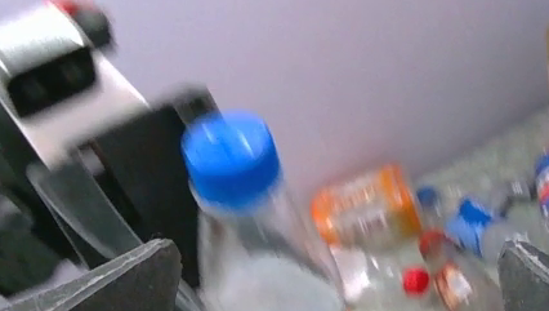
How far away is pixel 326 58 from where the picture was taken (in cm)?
75.4

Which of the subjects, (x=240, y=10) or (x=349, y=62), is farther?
(x=349, y=62)

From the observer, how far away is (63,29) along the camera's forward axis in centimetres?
26.9

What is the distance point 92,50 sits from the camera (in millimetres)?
278

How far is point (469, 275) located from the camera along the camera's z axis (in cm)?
57.9

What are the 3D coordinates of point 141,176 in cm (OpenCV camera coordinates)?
(-6.5, 1.1, 29.2)

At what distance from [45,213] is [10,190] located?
2.5cm

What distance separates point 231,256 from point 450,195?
2.033 feet

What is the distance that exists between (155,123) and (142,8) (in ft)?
1.394

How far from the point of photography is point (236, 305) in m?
0.226

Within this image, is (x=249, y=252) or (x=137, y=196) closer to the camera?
(x=249, y=252)

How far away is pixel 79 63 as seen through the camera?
0.915 feet

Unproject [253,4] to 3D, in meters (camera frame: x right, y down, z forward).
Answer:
(-0.023, -0.184, 0.707)

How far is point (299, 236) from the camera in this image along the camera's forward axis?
224 mm

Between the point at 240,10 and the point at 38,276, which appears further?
the point at 240,10

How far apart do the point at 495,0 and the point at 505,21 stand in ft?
0.125

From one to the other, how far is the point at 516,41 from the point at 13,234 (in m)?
0.719

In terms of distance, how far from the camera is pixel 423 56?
78.6 centimetres

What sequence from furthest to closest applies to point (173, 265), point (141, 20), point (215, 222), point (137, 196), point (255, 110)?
point (255, 110) → point (141, 20) → point (137, 196) → point (215, 222) → point (173, 265)

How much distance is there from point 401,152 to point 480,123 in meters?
0.140

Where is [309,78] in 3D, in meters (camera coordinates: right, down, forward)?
(0.050, -0.103, 0.759)

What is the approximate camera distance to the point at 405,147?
2.745 ft

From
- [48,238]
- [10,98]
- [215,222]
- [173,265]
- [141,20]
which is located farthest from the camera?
[141,20]
